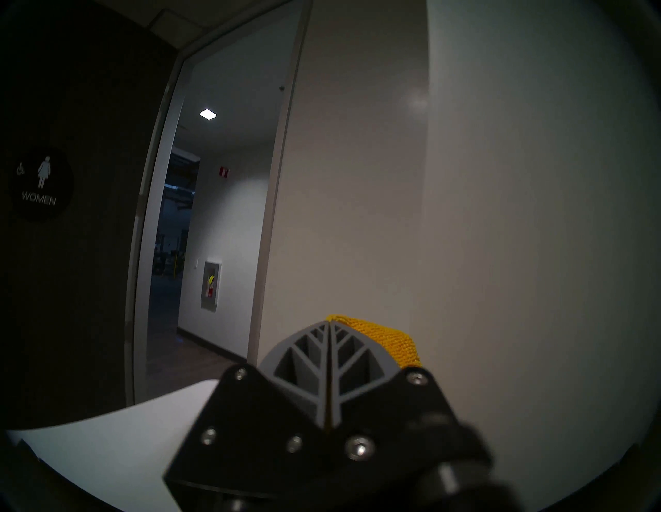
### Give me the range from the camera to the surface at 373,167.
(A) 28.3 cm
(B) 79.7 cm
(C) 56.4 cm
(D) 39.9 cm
(C)

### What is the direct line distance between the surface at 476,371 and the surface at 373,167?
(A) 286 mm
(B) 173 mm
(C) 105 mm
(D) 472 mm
(D)

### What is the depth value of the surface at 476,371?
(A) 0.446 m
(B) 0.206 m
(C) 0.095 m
(B)

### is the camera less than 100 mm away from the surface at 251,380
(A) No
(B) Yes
(B)

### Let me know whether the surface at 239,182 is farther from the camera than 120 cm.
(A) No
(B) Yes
(B)

